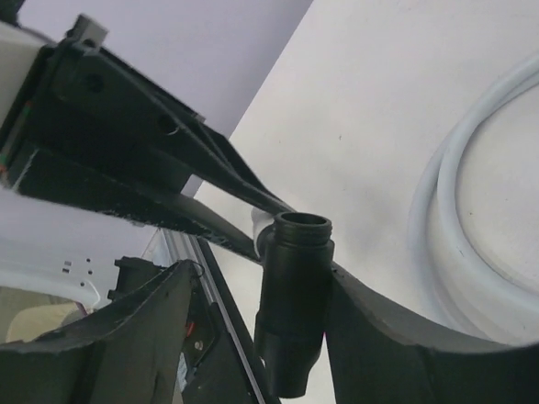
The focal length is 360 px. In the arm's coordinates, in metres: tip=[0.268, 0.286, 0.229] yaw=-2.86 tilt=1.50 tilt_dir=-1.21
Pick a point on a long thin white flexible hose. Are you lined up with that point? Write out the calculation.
Long thin white flexible hose: at (521, 311)
Spot straight below the gripper: (474, 350)
Error right in the picture: about 0.038 m
Error up in the picture: about 0.021 m
Picture right, in the arm's axes = (cos(yaw), sin(yaw)) = (cos(-2.86), sin(-2.86)) = (-0.961, -0.278)
Picture up, in the arm's axes = (-sin(yaw), cos(yaw)) = (0.278, -0.961)
Move = error right * picture right + error up * picture up = 0.038 * (-0.961, -0.278) + 0.021 * (0.278, -0.961) = (-0.031, -0.031) m
Goal = tip + move = (0.268, 0.286) + (-0.031, -0.031) = (0.237, 0.255) m
Length of the move = sqrt((-0.031)^2 + (-0.031)^2) = 0.044 m
Lined up (within 0.02 m)? 0.044 >= 0.02, so no
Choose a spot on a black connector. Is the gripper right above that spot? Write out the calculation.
Black connector: at (297, 284)
Spot straight below the gripper: (474, 350)
Error right in the picture: about 0.024 m, after correcting for the viewing angle (in raw pixels, the point is left of the landing spot)
Error up in the picture: about -0.015 m, after correcting for the viewing angle (in raw pixels, the point is above the landing spot)
Picture right, in the arm's axes = (cos(yaw), sin(yaw)) = (cos(-2.86), sin(-2.86)) = (-0.961, -0.278)
Picture up, in the arm's axes = (-sin(yaw), cos(yaw)) = (0.278, -0.961)
Move = error right * picture right + error up * picture up = 0.024 * (-0.961, -0.278) + (-0.015) * (0.278, -0.961) = (-0.027, 0.008) m
Goal = tip + move = (0.268, 0.286) + (-0.027, 0.008) = (0.241, 0.294) m
Length of the move = sqrt((-0.027)^2 + 0.008^2) = 0.028 m
Lined up (within 0.02 m)? 0.028 >= 0.02, so no
